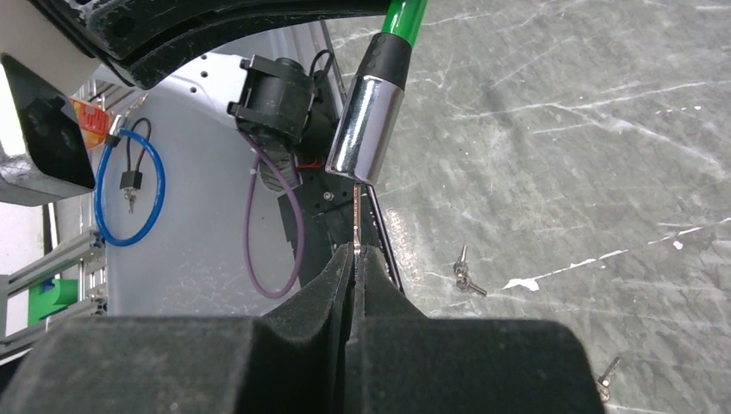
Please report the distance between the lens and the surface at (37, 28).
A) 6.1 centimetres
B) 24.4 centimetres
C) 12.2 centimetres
C)
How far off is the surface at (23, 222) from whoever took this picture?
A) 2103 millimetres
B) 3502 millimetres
A)
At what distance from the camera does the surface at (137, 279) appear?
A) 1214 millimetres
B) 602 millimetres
B)
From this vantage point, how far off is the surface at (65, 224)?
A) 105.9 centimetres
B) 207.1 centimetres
B)
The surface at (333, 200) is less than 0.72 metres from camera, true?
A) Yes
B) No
A)
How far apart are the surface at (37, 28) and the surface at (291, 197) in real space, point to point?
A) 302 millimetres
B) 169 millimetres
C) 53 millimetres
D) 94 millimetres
A)
